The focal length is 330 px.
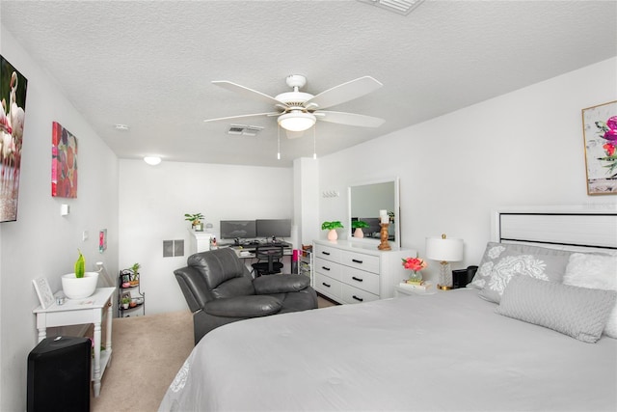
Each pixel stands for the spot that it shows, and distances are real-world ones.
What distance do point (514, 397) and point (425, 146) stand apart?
2.98 m

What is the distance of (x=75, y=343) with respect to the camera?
78.9 inches

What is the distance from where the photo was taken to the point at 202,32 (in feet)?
5.99

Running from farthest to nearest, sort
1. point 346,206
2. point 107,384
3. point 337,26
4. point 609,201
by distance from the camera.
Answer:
point 346,206 → point 107,384 → point 609,201 → point 337,26

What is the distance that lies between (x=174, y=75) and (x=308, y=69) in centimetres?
98

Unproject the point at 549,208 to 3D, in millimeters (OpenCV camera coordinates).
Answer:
(1850, 22, 2510)

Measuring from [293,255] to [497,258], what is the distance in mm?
3957

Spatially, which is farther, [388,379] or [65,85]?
[65,85]

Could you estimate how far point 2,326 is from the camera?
1716 mm

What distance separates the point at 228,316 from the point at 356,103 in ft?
7.13

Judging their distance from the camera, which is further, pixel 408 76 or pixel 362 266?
pixel 362 266

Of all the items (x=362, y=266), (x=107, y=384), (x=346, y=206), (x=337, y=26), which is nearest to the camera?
(x=337, y=26)

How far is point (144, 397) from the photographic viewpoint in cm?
246

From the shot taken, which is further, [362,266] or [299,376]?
[362,266]

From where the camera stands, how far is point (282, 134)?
4191 millimetres

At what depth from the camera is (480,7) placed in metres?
1.64

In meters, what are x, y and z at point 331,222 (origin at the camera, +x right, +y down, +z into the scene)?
(0.37, 0.27, 5.42)

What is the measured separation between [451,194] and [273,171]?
438 centimetres

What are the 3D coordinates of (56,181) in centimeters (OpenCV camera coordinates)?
(-188, -18, 245)

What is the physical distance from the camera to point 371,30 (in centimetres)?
183

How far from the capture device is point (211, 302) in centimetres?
270

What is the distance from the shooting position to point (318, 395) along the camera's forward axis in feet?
3.76

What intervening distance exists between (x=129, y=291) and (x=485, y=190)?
589cm
